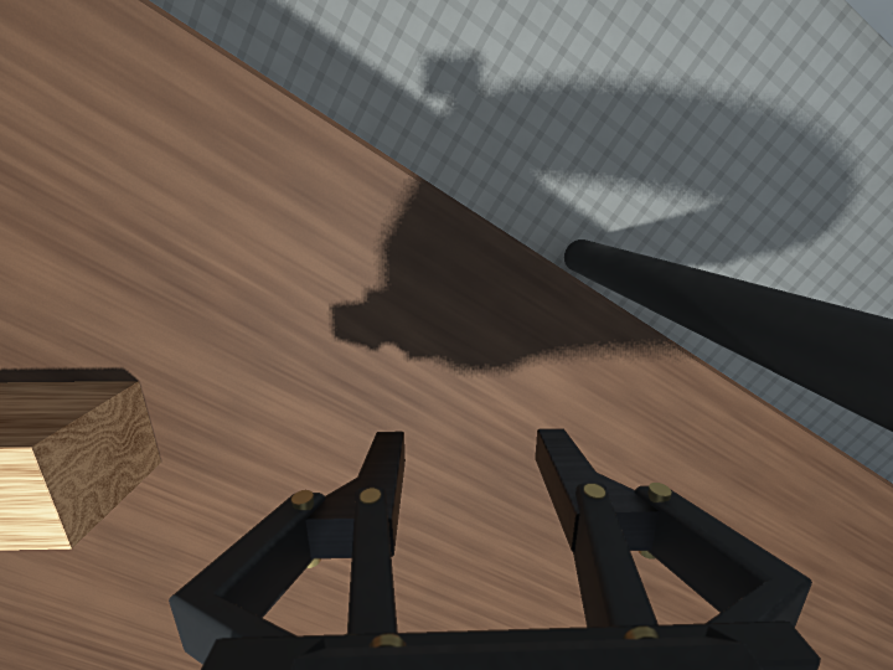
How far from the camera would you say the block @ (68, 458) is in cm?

15.0

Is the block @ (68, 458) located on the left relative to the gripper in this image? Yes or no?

Yes.

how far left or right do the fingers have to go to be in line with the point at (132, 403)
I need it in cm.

left by 15.1

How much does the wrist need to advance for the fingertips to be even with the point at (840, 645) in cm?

7.3

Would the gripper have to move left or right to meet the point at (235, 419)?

left

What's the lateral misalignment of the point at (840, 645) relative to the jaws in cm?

right by 25.8

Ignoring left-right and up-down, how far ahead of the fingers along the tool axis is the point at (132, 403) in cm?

6.2

